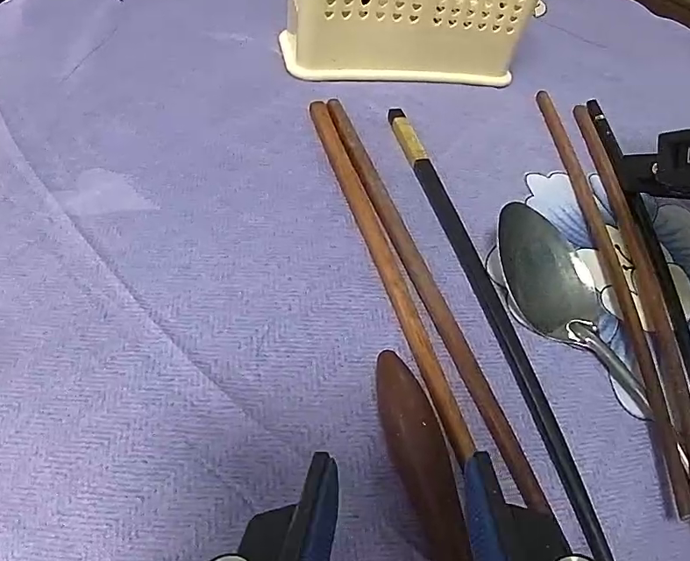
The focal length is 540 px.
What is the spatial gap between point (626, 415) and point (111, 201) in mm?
208

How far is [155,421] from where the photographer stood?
0.476 feet

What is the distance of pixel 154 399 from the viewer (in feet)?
0.490

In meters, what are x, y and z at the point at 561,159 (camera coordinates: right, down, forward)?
(0.109, -0.064, 0.256)

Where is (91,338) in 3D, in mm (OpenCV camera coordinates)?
(-82, 17, 160)

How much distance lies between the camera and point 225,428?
0.480 feet

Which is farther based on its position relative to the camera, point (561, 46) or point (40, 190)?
point (561, 46)

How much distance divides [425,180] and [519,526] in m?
0.164

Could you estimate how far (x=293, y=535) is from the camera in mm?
87

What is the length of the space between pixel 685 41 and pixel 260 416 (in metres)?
0.550

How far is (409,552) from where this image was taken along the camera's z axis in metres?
0.128

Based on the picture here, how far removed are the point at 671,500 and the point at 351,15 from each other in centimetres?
25.6

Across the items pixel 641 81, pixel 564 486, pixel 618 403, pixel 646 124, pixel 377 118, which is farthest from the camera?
pixel 641 81

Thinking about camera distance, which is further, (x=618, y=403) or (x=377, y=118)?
(x=377, y=118)

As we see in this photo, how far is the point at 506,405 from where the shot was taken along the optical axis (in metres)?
0.162

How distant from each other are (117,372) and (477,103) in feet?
0.745

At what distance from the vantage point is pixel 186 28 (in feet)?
0.991

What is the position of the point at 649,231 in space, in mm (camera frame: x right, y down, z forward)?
(141, -26, 224)

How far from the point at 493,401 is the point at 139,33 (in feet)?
0.963

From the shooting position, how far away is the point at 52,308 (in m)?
0.165

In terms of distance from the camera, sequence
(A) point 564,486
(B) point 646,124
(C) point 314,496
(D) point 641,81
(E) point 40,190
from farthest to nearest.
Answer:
1. (D) point 641,81
2. (B) point 646,124
3. (E) point 40,190
4. (A) point 564,486
5. (C) point 314,496

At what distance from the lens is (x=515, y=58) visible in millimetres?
329

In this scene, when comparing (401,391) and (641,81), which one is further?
(641,81)
